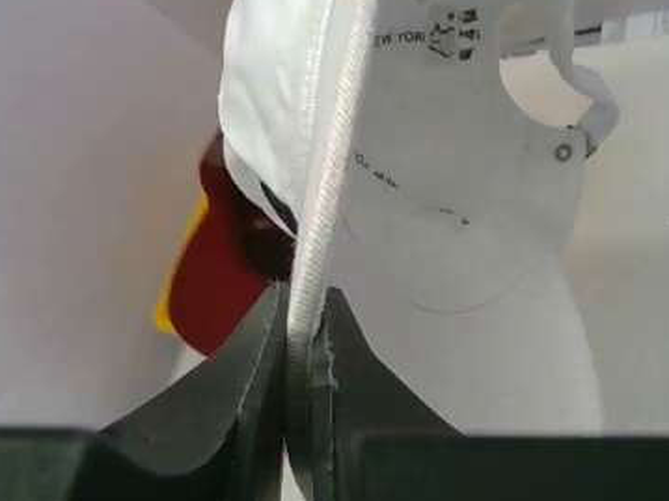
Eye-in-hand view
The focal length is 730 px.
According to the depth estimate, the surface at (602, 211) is 22.2 inches from the camera.
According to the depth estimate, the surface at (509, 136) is 10.3 inches from the camera.
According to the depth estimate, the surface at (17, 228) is 29.1 inches from the camera.
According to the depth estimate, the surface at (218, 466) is 2.7 inches from the camera.
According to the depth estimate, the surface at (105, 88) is 31.3 inches from the camera.
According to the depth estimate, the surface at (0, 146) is 28.3 inches from the camera.
